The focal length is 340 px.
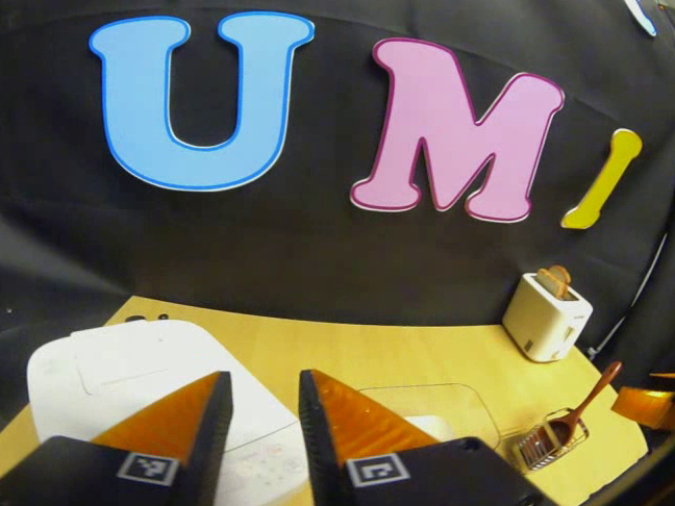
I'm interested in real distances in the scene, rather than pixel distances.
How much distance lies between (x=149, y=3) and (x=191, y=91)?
0.583 ft

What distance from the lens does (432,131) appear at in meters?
0.449

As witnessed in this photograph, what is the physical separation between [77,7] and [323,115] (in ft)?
1.472

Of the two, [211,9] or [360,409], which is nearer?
[360,409]

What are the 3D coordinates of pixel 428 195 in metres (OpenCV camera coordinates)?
(0.148, -0.101, 0.514)

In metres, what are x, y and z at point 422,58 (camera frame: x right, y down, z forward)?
(0.134, -0.297, 0.382)

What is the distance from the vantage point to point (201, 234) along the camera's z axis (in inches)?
20.84

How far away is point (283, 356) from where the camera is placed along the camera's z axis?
0.600m

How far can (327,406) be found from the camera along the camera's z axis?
11.3cm

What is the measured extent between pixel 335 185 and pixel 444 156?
0.578 feet

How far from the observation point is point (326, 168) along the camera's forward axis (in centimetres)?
47.4

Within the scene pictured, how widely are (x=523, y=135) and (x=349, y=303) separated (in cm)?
47.4

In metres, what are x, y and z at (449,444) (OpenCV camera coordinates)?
(0.035, 0.061, 0.076)

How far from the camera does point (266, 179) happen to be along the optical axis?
0.475 metres

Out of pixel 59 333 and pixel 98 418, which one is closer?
pixel 98 418

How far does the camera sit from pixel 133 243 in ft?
1.725

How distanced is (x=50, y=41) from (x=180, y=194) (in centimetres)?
39.0

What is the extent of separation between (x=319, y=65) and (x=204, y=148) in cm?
21.2

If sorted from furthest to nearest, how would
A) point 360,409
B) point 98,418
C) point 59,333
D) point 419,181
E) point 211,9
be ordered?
point 59,333, point 419,181, point 211,9, point 98,418, point 360,409

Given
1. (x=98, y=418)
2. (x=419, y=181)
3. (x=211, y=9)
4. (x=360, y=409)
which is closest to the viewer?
(x=360, y=409)

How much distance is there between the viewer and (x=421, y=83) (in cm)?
40.5

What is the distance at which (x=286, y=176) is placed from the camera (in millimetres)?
476

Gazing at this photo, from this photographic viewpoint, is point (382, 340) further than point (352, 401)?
Yes
